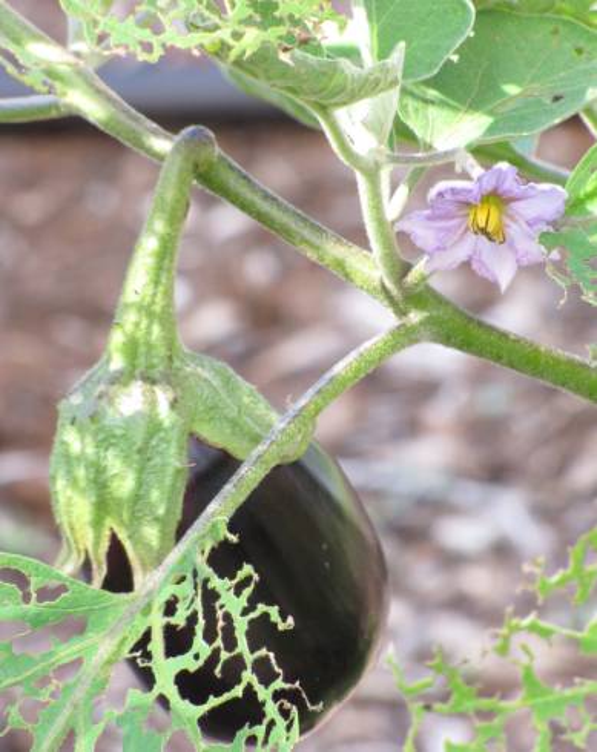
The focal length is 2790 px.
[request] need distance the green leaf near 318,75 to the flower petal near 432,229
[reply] 9.1 centimeters
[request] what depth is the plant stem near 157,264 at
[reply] 73.0 centimeters
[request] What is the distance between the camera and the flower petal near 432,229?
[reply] 70.2 centimeters
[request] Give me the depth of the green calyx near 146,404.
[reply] 73.1 centimeters
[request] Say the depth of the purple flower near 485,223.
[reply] 70.7 centimeters
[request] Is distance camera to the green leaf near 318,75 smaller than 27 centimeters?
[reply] no
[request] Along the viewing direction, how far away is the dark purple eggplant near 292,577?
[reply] 77.9 centimeters
